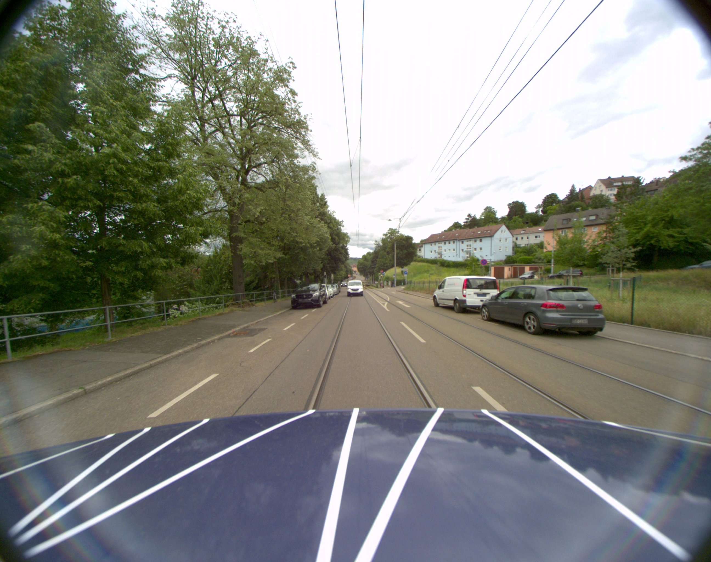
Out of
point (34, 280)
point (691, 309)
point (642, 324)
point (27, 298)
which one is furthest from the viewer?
point (691, 309)

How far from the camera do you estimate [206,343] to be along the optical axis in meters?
7.55

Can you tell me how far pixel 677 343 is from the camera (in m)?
6.55

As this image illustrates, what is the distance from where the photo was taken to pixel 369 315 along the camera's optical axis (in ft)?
41.0

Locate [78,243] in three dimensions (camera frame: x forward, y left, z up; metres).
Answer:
(7.01, 7.82, 1.12)

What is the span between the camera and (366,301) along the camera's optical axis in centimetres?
2115

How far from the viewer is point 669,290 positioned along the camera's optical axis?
77.6 ft

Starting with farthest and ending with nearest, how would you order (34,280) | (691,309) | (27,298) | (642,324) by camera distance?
(691,309)
(642,324)
(27,298)
(34,280)

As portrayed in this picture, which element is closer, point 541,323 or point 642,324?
point 541,323

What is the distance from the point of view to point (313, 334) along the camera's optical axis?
830 centimetres

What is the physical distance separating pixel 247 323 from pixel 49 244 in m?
6.67

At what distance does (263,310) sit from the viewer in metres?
15.5

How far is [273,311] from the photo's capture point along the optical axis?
15.3m

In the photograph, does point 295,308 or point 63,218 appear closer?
point 63,218

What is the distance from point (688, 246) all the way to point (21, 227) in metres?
59.1

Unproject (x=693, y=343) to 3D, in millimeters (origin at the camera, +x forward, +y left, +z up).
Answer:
(6398, -8638, -1537)

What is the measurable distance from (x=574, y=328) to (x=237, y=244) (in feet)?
52.7

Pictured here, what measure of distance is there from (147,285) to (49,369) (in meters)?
3.51

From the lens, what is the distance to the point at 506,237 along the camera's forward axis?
78141 mm

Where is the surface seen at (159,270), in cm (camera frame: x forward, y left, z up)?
(747, 591, 38)

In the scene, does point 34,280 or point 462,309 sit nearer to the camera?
point 34,280

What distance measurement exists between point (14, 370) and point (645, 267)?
6129 centimetres

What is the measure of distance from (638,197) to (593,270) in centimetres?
1243
